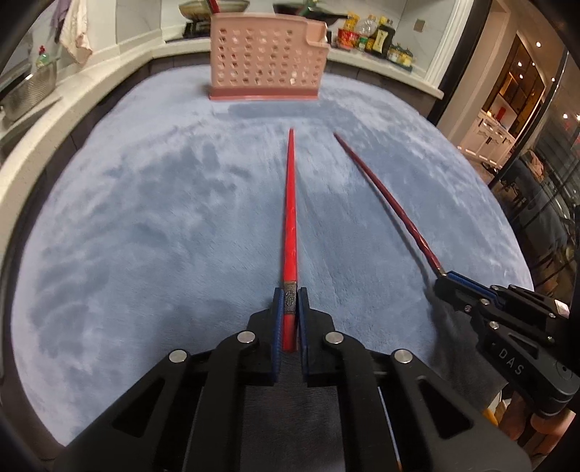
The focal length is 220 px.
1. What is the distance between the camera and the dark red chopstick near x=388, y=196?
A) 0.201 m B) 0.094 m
A)
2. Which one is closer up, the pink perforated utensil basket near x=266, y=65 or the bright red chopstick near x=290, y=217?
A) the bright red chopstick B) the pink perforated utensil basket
A)
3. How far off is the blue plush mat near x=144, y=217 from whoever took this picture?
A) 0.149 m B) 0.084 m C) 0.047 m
A)
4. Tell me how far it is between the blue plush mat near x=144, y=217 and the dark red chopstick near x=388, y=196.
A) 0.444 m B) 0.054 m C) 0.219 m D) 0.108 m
C)
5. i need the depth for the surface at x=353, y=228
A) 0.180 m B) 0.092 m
A)
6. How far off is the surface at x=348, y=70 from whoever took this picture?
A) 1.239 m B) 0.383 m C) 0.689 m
C)
